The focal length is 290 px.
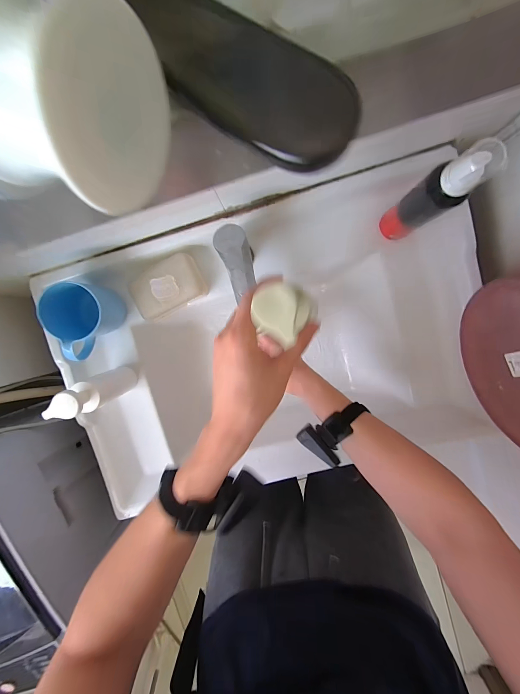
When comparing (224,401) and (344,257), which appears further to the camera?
(344,257)

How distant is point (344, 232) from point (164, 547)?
0.499m

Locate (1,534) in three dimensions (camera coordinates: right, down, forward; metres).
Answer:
(-0.370, 0.267, 0.418)

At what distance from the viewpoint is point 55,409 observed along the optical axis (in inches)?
14.74

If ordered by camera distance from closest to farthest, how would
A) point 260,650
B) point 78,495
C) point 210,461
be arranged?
point 210,461 < point 260,650 < point 78,495

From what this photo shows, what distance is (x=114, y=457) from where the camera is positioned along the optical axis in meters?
0.547

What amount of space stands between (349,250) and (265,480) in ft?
1.420

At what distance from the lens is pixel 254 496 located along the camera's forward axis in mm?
321

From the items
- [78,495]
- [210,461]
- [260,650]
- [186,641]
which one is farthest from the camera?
[78,495]

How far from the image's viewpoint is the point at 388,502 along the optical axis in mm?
364

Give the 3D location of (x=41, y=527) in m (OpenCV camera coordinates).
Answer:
(-0.353, 0.292, 0.473)

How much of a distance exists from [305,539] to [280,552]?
0.169 feet

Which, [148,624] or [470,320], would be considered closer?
[148,624]

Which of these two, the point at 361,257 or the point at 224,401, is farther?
the point at 361,257

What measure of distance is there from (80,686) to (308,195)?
1.935 feet

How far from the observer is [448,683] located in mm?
338

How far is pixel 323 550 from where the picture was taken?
0.457 meters

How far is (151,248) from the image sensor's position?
1.561 feet

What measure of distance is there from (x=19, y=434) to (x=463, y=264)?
0.766m

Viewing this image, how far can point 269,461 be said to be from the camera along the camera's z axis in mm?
534

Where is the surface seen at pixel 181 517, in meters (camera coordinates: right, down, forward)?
(-0.072, 0.157, 0.268)

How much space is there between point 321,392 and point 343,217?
0.289 m

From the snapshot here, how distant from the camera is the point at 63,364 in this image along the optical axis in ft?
1.655
